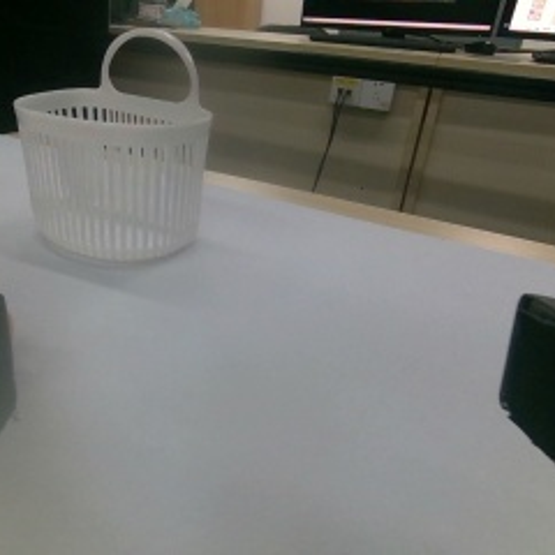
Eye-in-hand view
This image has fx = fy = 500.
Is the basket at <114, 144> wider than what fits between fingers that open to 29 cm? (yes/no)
no
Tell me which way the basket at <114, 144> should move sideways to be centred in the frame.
right
